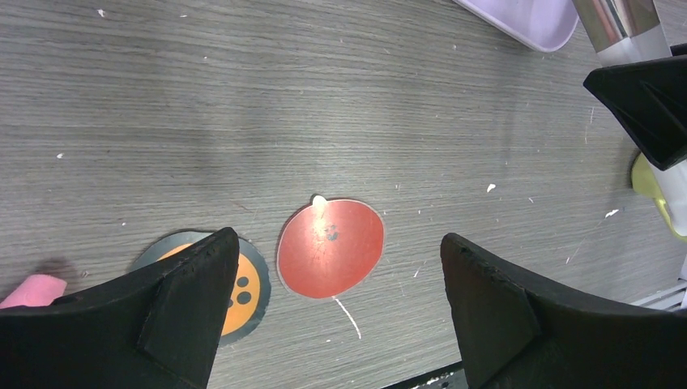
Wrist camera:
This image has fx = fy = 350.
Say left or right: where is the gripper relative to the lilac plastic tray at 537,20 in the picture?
left
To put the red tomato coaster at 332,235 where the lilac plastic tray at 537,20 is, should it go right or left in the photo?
right
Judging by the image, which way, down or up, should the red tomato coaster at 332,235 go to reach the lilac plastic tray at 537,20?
up
